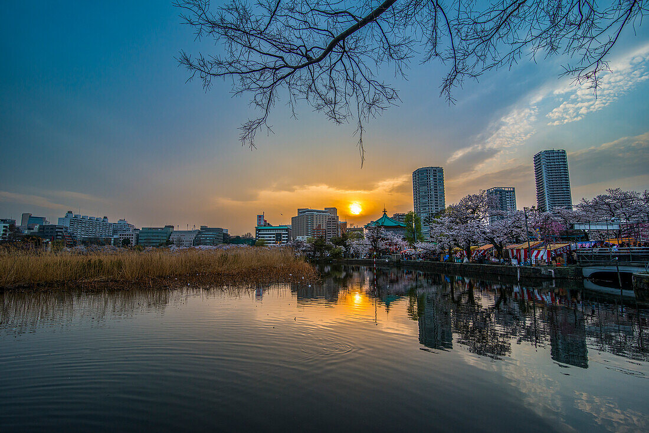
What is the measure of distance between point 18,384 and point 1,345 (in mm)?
2101

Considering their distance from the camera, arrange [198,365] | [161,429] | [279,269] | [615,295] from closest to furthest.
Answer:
[161,429] < [198,365] < [615,295] < [279,269]

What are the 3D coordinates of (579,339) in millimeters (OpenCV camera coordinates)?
(5379, 2593, 6352)

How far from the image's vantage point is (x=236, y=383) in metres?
3.58

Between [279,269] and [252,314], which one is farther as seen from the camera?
[279,269]

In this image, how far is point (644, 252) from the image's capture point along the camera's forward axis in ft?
59.1

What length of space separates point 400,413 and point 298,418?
1.02 metres

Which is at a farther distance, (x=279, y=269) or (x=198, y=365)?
(x=279, y=269)

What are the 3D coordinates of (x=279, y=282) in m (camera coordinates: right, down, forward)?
(-2.17, 3.19, 14.48)

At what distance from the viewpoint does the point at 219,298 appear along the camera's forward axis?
978cm

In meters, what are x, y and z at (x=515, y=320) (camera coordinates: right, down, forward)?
(5.16, 2.81, 8.14)

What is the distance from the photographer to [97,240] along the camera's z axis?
37.4 meters

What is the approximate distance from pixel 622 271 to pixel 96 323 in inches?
940

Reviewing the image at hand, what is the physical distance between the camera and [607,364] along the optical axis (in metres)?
4.81

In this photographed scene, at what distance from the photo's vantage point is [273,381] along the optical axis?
3.64 meters

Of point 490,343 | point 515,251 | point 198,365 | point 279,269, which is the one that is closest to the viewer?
point 198,365

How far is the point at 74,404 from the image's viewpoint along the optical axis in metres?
3.00

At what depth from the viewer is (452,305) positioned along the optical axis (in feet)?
34.3

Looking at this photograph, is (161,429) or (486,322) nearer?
(161,429)

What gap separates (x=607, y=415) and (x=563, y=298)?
11.8 metres

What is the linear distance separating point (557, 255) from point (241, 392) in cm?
2875

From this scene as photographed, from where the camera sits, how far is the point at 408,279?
72.1 feet

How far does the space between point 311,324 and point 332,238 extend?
6461 cm
